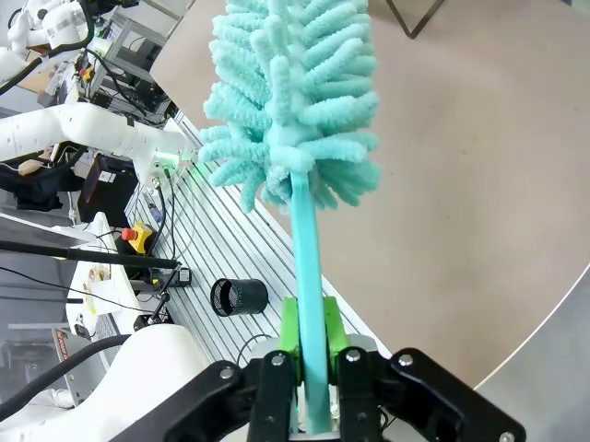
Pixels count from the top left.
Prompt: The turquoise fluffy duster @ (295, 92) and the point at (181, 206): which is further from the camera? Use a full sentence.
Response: Of the turquoise fluffy duster @ (295, 92) and the point at (181, 206), the one with the larger depth is the point at (181, 206).

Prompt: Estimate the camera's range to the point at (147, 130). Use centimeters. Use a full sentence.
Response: The distance from the camera to the point at (147, 130) is 89.2 centimeters.

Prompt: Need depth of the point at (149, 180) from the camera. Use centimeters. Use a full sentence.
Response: In camera coordinates, the point at (149, 180) has a depth of 96.0 centimeters.

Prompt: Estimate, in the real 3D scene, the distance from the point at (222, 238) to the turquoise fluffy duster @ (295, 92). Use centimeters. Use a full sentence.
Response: The point at (222, 238) and the turquoise fluffy duster @ (295, 92) are 72.5 centimeters apart.

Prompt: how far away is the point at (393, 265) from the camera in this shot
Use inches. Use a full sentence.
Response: The estimated depth of the point at (393, 265) from the camera is 17.1 inches.

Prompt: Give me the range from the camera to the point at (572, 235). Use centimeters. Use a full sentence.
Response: The distance from the camera to the point at (572, 235) is 29.8 centimeters.

